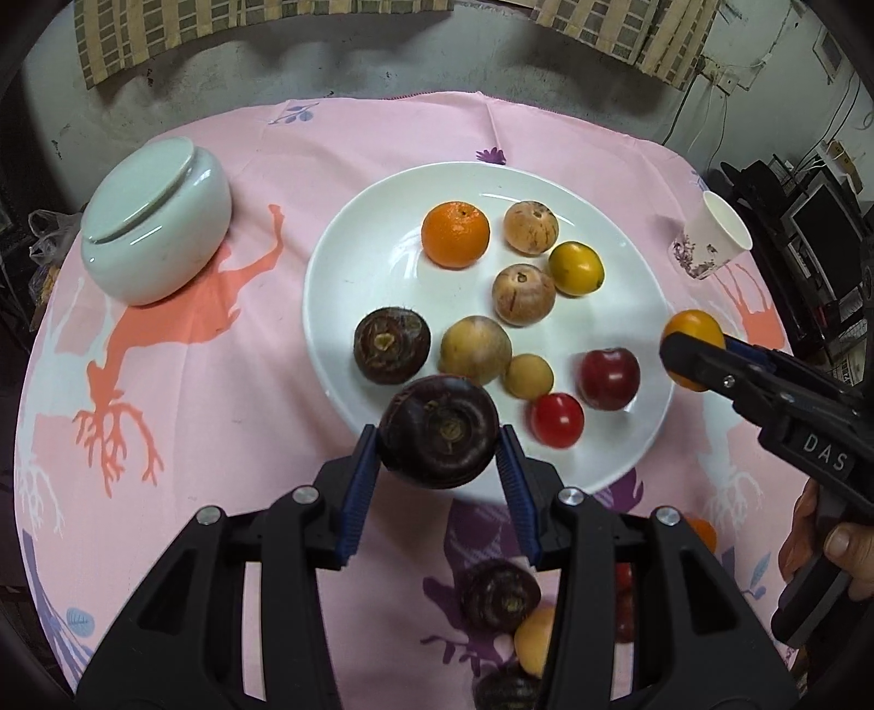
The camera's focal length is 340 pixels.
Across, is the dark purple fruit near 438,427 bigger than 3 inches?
no
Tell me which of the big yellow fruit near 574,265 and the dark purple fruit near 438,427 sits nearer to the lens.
the dark purple fruit
